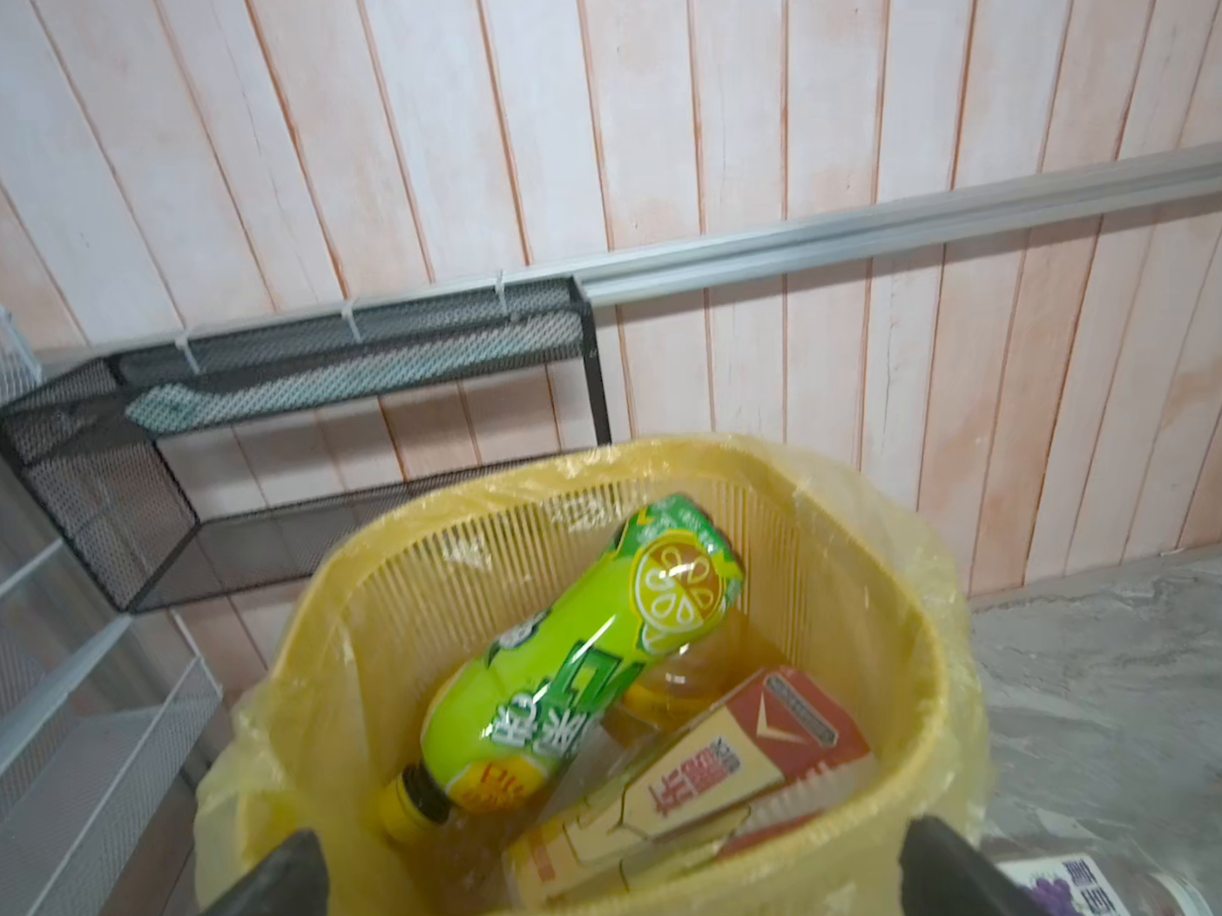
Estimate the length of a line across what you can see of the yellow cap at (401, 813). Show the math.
Actual span ≈ 2.8 cm
Edges: (382, 788), (420, 839)
Apparent span = sqrt((420 - 382)^2 + (839 - 788)^2) = 64 px
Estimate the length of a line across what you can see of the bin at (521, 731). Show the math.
Actual span ≈ 23.7 cm
Edges: (235, 735), (986, 727)
Apparent span = sqrt((986 - 235)^2 + (735 - 727)^2) = 751 px
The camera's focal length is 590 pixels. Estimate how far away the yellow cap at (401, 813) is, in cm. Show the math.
Distance from the camera = focal length * actual span / apparent span = 590 * 2.8 / 64 = 25.8 cm
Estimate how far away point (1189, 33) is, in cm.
44.1
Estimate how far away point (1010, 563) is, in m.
0.658
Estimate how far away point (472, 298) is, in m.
0.409
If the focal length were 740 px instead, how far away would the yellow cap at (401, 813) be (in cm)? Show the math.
Distance from the camera = focal length * actual span / apparent span = 740 * 2.8 / 64 = 32.4 cm
